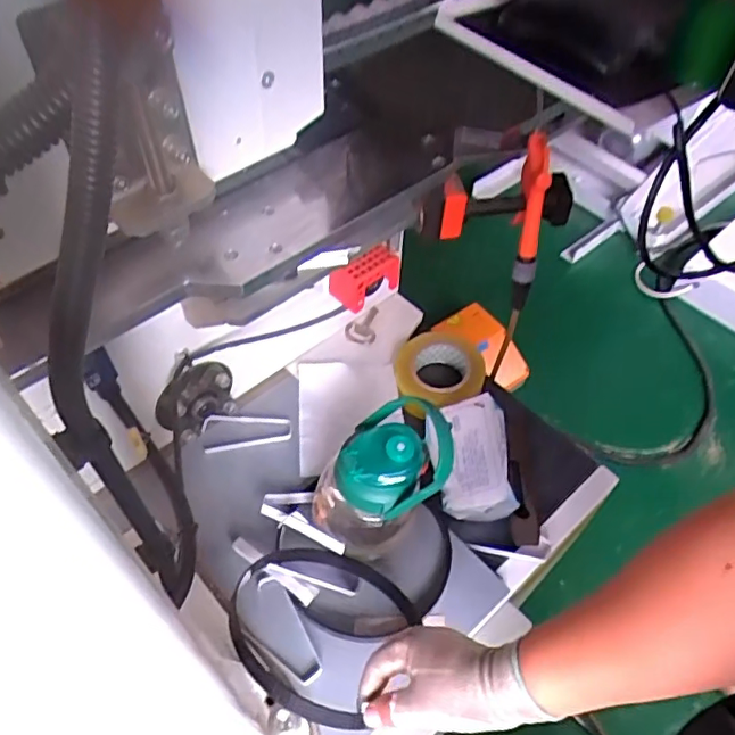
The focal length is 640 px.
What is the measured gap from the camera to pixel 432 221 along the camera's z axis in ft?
2.551

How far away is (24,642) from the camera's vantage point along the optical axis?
22.75 inches

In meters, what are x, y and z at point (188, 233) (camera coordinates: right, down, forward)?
(-0.154, -0.115, 0.552)

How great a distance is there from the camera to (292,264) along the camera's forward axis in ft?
2.011

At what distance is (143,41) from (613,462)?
155.1 centimetres

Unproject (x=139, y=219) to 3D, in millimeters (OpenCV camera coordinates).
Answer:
(-185, -120, 520)

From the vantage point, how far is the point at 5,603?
0.568 meters

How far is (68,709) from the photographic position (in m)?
0.591

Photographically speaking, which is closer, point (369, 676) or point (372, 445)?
point (369, 676)

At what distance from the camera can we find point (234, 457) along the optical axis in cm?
84.1

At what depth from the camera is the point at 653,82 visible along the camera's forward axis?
0.557m

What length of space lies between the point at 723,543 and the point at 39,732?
58.0cm

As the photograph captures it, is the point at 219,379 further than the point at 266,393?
No

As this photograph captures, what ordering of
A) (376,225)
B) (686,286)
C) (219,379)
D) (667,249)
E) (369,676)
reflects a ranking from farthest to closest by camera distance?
(667,249)
(686,286)
(219,379)
(376,225)
(369,676)

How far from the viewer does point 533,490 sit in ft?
2.763

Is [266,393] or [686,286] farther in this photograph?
[686,286]

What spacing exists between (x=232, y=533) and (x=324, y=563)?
0.394 feet

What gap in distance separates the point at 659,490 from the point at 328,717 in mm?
1400

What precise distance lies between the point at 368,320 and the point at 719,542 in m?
0.704

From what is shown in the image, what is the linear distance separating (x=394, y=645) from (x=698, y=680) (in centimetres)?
23.6

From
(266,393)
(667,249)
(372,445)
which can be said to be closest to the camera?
(372,445)

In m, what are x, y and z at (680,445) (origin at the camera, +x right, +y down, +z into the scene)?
(0.872, 0.217, 1.783)

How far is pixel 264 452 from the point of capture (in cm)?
84.8
